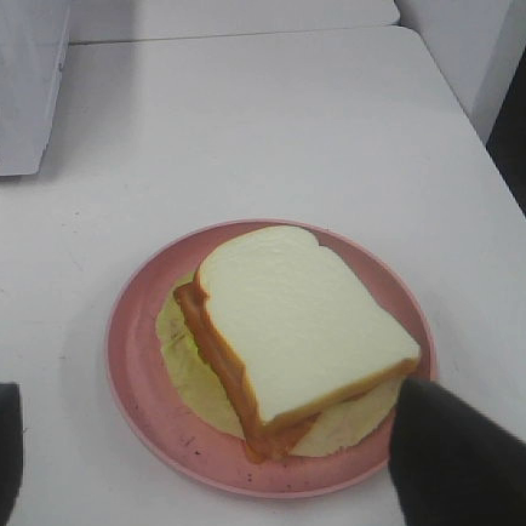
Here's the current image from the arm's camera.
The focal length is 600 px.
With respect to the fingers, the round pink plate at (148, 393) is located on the left.
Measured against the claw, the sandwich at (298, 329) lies right.
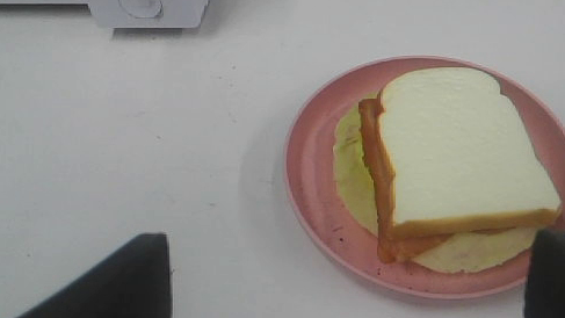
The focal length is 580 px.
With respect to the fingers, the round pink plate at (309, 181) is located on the left.
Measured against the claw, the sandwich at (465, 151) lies right.
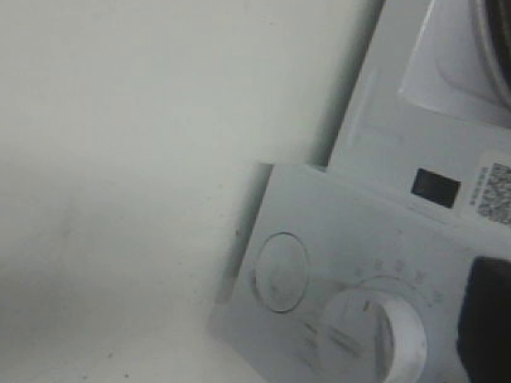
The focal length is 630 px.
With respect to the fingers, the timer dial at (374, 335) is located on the right.
